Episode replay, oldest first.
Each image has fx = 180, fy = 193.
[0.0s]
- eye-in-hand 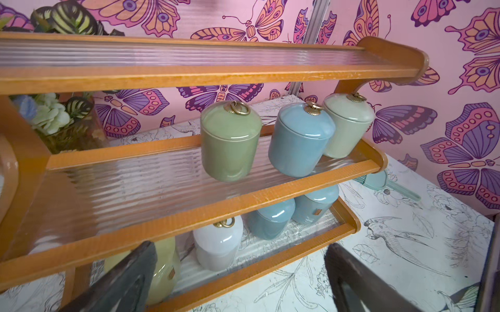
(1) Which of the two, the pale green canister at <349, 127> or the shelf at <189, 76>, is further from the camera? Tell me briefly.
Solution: Farther: the pale green canister
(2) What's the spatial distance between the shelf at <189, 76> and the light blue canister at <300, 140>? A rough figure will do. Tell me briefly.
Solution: Roughly 15 cm in a straight line.
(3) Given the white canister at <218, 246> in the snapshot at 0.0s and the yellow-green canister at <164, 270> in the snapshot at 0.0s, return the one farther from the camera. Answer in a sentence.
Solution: My answer is the white canister.
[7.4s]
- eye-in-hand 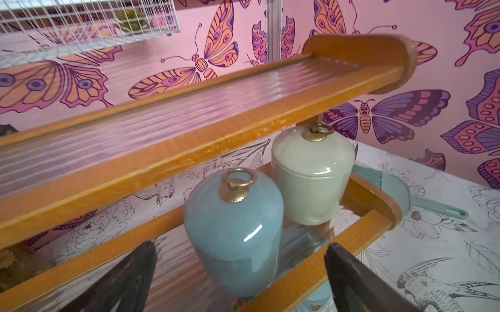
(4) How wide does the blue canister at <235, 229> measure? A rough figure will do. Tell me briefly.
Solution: Maybe 7 cm.
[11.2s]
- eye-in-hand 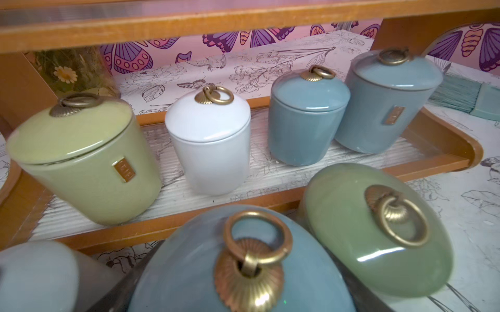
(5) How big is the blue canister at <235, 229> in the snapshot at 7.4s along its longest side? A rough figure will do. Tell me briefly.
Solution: Roughly 10 cm at its longest.
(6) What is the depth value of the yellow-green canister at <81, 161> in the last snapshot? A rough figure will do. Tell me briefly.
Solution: Maybe 11 cm.
